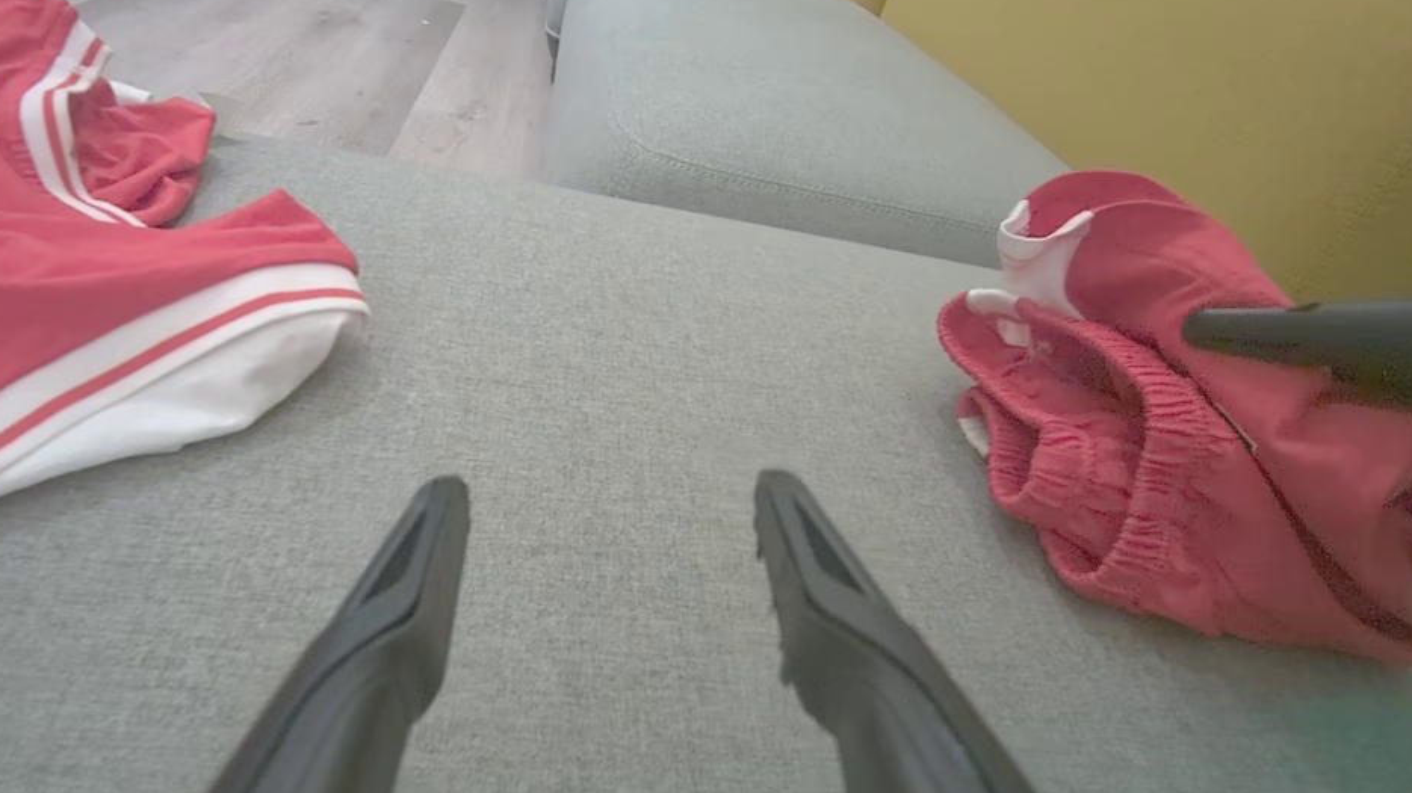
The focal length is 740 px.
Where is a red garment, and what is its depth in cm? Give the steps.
Position in the image: (1255, 508)
Endpoints: (1086, 594), (1290, 367)
Size in the image = √((1290 - 1086)² + (594 - 367)²) = 305 px
Actual size ≈ 8.3 cm
Distance from the camera = focal length · actual size / size in the image = 740 · 8.3 / 305 = 20.1 cm
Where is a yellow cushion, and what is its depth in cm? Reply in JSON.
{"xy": [1276, 35], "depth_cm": 65.3}
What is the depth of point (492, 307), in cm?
28.4
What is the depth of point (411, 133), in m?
1.35
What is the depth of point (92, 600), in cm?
16.7
